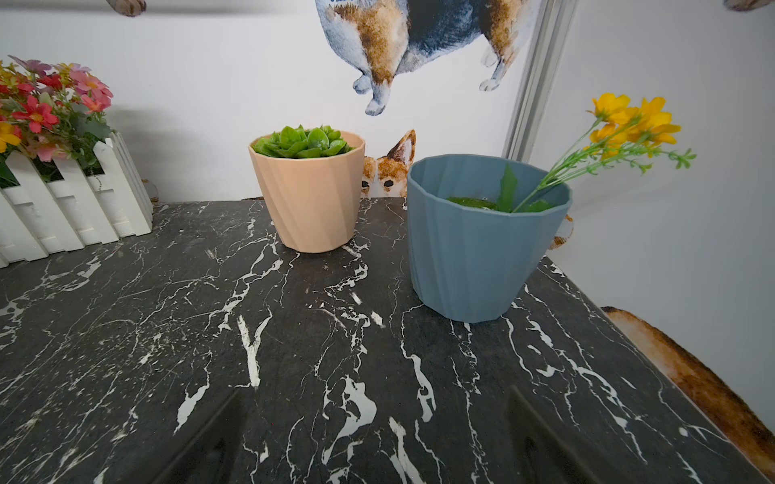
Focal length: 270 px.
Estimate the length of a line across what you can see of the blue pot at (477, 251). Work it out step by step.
True span ~ 16.3 cm
Edges: (484, 321), (491, 156)
Apparent span = sqrt((491 - 484)**2 + (321 - 156)**2) = 165 px
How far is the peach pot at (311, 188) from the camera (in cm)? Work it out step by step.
True span ~ 11.3 cm
Edges: (266, 202), (360, 187)
Apparent span = sqrt((360 - 266)**2 + (202 - 187)**2) = 95 px
Depth = focal length * true span / apparent span = 270 * 11.3 / 95 = 32.1 cm
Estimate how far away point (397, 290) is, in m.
0.308
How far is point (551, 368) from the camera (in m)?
0.234
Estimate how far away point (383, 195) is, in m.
0.541
